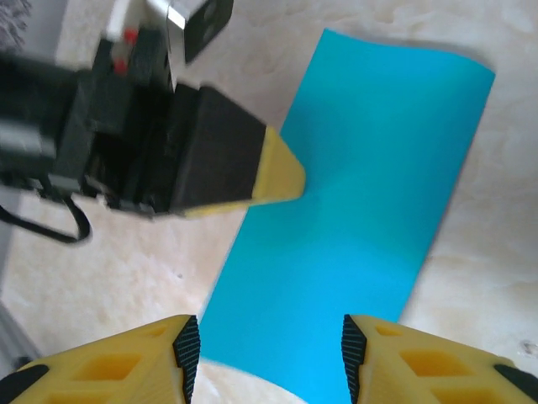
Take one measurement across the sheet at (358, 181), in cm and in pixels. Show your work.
Real size ≈ 20.3 cm
Edges: (273, 382), (415, 49)
Size in pixels = √((415 - 273)² + (382 - 49)²) = 362 px
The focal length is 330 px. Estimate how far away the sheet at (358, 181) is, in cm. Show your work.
Distance = focal length · real size / size in pixels = 330 · 20.3 / 362 = 18.5 cm
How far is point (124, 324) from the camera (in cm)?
31.5
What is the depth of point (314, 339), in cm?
18.4
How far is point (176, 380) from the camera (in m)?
0.077
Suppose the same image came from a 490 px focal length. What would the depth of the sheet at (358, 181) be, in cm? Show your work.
Distance = focal length · real size / size in pixels = 490 · 20.3 / 362 = 27.5 cm
